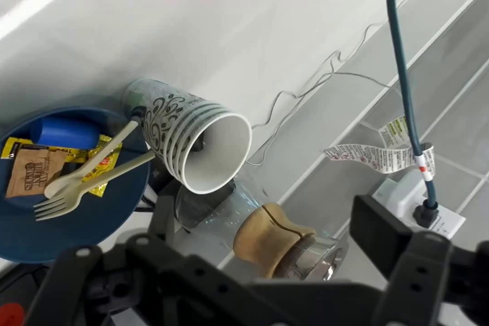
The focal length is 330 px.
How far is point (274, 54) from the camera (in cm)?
51.7
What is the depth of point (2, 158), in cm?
32.6
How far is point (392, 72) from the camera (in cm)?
62.4
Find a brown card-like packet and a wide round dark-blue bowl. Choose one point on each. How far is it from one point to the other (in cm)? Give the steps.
Brown card-like packet: at (37, 166), depth: about 34.5 cm
Wide round dark-blue bowl: at (23, 240), depth: about 34.1 cm
Difference in the image plane: about 7.7 cm
Depth difference = 34.5 - 34.1 = 0.4 cm
Total distance = sqrt(difference in the image plane^2 + depth difference^2) = sqrt(7.7^2 + 0.4^2) = 7.7 cm
